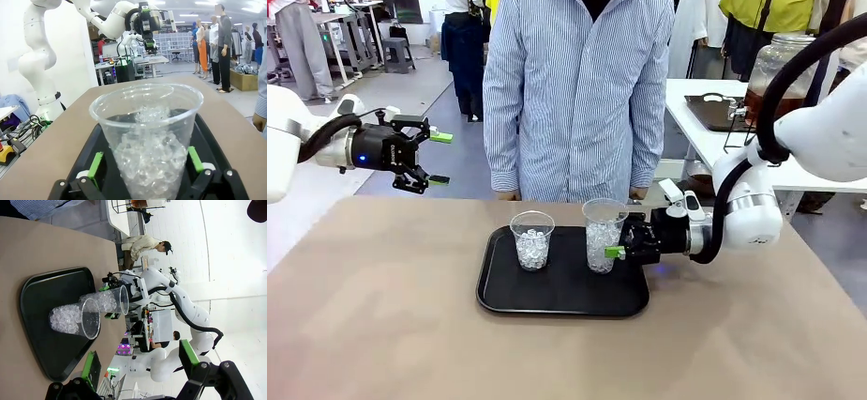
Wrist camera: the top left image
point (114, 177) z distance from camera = 21 cm.
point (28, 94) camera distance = 200 cm.
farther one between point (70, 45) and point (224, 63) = Point (224, 63).
